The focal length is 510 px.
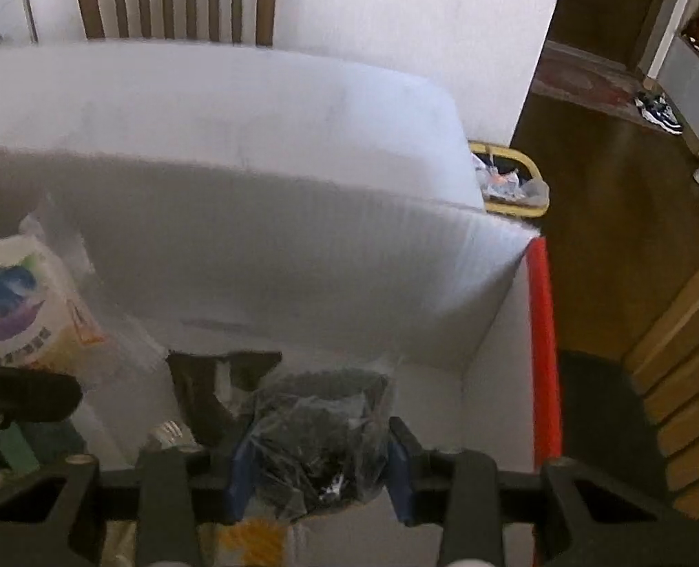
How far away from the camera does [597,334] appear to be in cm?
123.6

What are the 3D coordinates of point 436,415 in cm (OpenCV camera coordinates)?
(4.3, 6.4, 24.2)

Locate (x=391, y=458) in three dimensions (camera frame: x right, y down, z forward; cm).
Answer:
(1.0, 3.9, 11.0)

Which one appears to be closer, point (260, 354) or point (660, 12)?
point (260, 354)

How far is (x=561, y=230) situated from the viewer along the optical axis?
56.97 inches

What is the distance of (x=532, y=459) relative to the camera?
136 mm

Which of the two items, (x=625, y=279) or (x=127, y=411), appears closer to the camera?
(x=127, y=411)

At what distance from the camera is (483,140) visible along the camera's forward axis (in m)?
1.230

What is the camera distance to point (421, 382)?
0.252m

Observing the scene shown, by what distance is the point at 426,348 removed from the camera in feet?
0.808

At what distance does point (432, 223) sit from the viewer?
18.9 cm

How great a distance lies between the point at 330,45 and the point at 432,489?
112.1 centimetres

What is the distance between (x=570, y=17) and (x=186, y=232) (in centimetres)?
264.5

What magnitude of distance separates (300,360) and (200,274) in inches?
2.62

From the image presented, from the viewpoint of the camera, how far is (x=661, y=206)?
1.640m

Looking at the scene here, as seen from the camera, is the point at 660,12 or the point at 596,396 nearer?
the point at 596,396

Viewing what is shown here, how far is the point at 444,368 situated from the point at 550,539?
0.610 feet
